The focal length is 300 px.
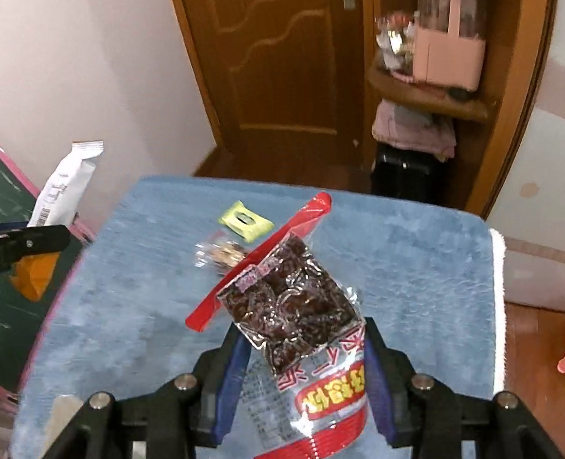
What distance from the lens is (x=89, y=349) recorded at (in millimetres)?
355

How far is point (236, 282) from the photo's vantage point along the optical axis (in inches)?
4.78

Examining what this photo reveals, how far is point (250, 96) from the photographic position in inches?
55.57

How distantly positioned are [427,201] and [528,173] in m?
0.471

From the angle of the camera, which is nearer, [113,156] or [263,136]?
[113,156]

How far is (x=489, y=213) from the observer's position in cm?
67.0

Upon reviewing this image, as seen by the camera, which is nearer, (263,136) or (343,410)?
(343,410)

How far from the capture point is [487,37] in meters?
0.459

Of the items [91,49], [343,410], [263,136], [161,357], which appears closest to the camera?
[343,410]

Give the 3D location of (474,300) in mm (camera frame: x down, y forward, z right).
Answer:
(89, 315, 245)

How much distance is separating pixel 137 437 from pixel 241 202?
1.433 feet

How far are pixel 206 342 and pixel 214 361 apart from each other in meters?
0.278

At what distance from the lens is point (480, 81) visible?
56.2cm

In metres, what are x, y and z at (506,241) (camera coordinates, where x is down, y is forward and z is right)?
(0.025, 0.709, 0.672)

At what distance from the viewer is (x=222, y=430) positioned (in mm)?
71

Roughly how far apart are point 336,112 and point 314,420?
4.615 feet

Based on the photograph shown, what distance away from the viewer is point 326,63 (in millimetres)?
1143

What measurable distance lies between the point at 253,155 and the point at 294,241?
5.468 ft

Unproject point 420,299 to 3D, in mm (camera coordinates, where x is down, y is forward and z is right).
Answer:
(86, 333, 170)

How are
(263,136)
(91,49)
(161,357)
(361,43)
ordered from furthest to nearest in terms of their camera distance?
(263,136) > (361,43) > (91,49) > (161,357)

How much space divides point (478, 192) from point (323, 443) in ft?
2.366

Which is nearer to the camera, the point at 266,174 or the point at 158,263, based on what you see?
the point at 158,263

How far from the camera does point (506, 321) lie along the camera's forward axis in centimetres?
87.8
